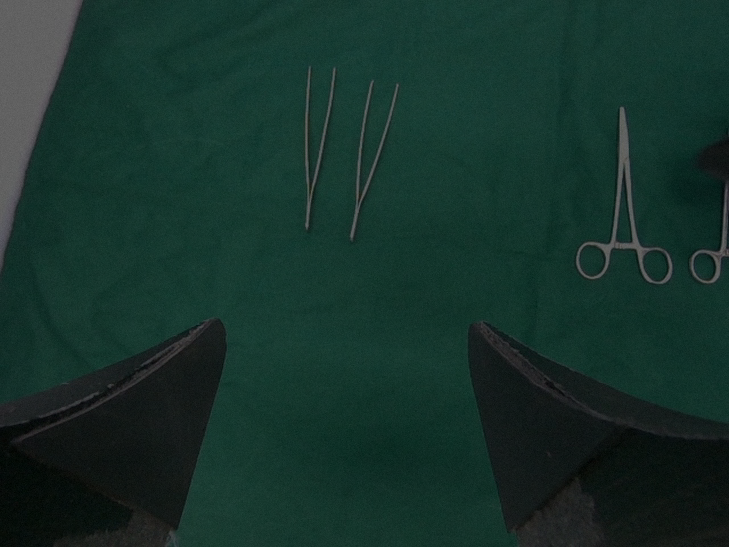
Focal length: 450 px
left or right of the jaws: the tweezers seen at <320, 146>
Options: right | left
left
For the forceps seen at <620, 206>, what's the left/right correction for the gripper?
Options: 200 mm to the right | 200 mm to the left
200 mm to the right
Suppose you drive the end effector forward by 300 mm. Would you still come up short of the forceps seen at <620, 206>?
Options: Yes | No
No
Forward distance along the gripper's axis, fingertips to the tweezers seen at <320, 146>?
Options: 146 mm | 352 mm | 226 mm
226 mm
